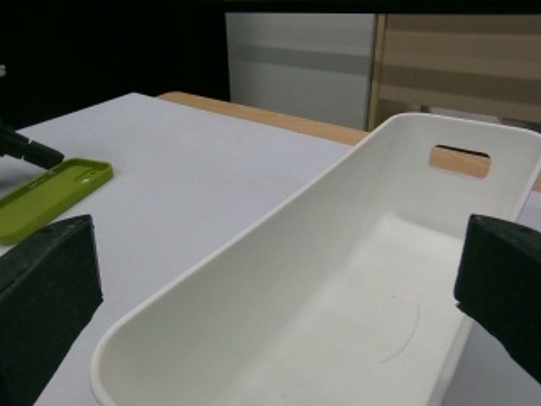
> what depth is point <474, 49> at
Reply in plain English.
Roughly 127.1 cm.
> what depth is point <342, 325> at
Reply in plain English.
Roughly 23.7 cm.
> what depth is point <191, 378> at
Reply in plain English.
Roughly 16.9 cm.
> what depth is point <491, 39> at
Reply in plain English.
Roughly 123.2 cm.
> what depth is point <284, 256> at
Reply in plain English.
Roughly 20.6 cm.
